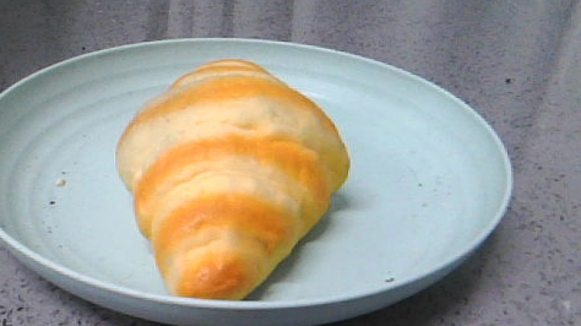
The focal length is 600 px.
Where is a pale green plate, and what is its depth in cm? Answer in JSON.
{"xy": [433, 211], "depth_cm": 23.9}
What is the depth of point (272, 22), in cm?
43.8
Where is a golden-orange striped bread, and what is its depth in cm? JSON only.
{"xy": [226, 174], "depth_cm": 19.4}
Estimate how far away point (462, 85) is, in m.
0.36
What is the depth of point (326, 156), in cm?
21.6
